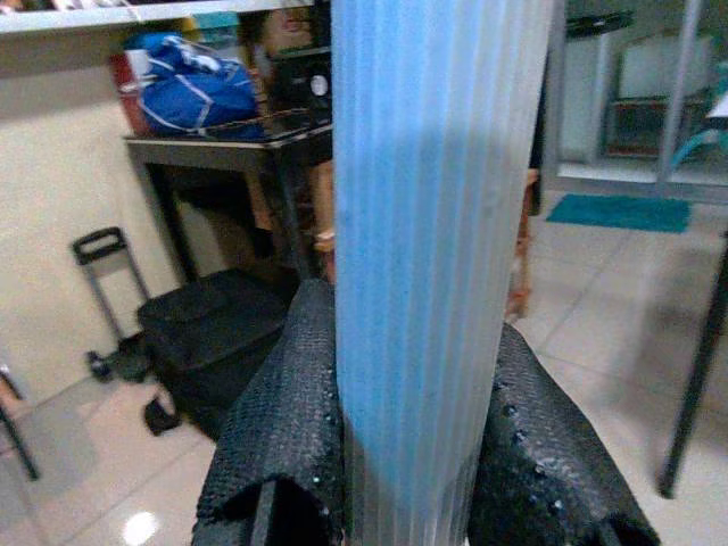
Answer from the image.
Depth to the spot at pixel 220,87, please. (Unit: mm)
Along the camera's viewing axis, the spot at pixel 220,87 is 1180mm out.
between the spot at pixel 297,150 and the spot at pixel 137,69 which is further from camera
In this photo, of the spot at pixel 297,150 and the spot at pixel 137,69, the more distant one is the spot at pixel 137,69.
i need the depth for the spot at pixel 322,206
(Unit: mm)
The z-distance from the camera to the spot at pixel 322,206 is 1078mm.
